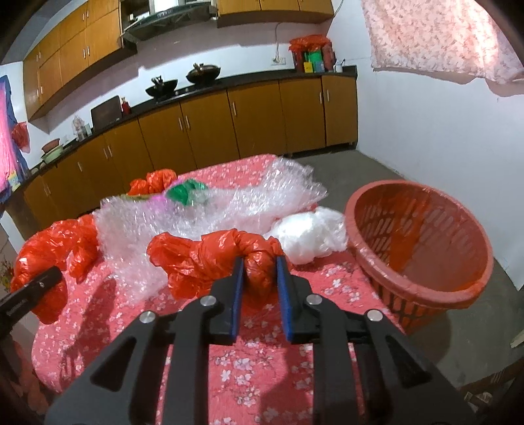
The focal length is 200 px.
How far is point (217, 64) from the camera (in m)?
1.60
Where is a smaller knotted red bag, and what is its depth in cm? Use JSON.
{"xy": [213, 258], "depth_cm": 12.4}
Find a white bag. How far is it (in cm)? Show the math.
Pixel: (311, 238)
Edges: (299, 213), (315, 258)
Apparent span = sqrt((315 - 299)**2 + (258 - 213)**2) = 48 px
Physical span ~ 5.2 cm
Depth = focal length * physical span / apparent span = 200 * 5.2 / 48 = 21.7 cm
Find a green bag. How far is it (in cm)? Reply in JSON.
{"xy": [186, 193], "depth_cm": 26.1}
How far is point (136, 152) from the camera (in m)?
1.42
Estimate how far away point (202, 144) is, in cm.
153.4
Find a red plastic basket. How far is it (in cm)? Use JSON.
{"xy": [422, 248], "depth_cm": 34.1}
